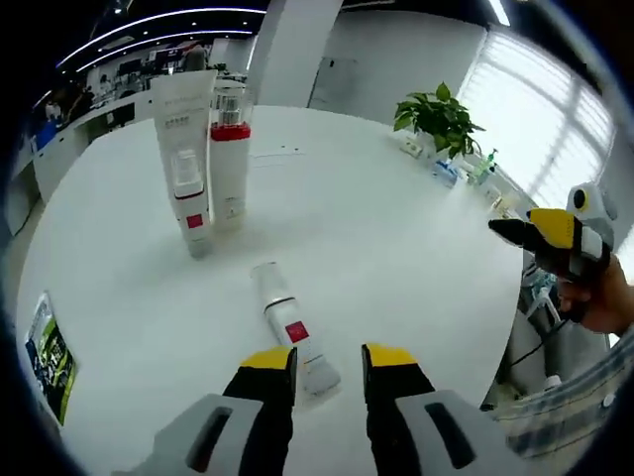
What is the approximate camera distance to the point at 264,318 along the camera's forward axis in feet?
0.594

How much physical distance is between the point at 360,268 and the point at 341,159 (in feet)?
1.105

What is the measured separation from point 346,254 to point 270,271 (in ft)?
0.351

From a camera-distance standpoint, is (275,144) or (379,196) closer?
(379,196)

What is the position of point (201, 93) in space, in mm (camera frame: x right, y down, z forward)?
(-105, -133, 115)

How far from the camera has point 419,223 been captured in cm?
37.8

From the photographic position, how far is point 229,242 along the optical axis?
0.227m

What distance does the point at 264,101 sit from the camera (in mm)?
1964

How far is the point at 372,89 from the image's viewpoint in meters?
2.092

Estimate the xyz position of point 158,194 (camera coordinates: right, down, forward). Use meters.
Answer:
(-0.263, -0.088, 0.242)

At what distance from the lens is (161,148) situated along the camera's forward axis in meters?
0.125

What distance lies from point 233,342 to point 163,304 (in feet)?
0.267

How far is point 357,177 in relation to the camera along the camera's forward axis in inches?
17.13

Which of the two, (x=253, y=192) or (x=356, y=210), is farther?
(x=356, y=210)

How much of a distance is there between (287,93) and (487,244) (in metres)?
2.657

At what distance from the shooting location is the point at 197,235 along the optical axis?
180mm
